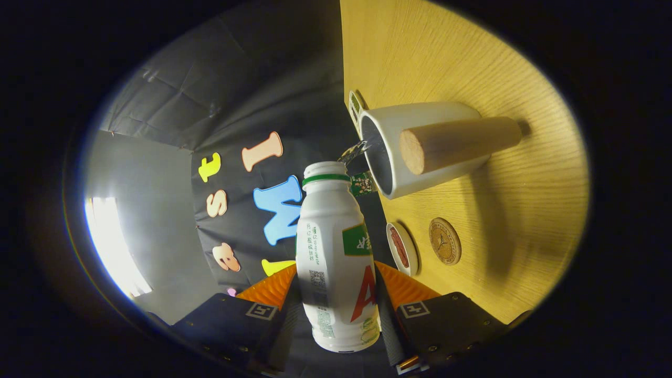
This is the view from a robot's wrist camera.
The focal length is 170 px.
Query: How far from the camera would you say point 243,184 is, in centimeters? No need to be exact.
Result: Maybe 87 centimeters.
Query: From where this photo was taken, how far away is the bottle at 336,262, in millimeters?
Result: 95 millimeters.
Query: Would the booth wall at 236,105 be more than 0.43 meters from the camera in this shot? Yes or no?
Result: yes
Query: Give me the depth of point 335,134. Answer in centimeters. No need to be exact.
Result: It's roughly 81 centimeters from the lens.
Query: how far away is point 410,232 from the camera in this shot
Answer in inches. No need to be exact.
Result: Around 14 inches.
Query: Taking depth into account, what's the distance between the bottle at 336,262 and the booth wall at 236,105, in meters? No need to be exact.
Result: Straight line: 1.20 meters.
